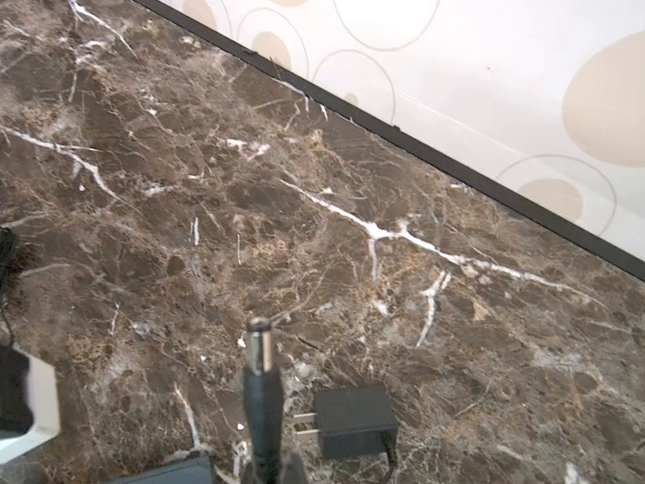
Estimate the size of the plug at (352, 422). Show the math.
Actual span: about 5.7 cm
Opposite edges: (313, 427), (396, 418)
Span in the image = sqrt((396 - 313)^2 + (427 - 418)^2) = 83 px
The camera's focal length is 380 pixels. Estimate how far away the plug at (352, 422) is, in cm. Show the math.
Depth = focal length * actual span / span in the image = 380 * 5.7 / 83 = 26.1 cm
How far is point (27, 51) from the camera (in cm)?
43.3
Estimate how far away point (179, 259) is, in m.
0.326
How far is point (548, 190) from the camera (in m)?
0.363
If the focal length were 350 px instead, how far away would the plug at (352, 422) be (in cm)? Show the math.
Depth = focal length * actual span / span in the image = 350 * 5.7 / 83 = 24.0 cm
